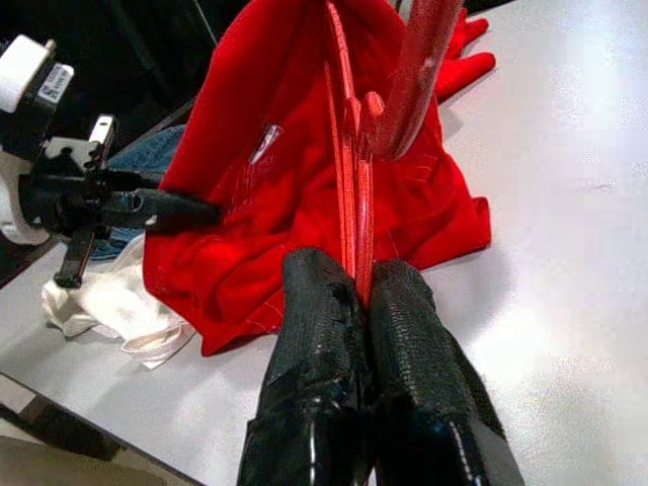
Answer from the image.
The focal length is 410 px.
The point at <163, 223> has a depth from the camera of 0.240 meters.
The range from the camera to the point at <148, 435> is 0.230 meters.
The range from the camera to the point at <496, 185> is 0.249 meters.
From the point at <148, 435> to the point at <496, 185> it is 0.252 meters.
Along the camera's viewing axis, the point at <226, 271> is 0.230 meters out.
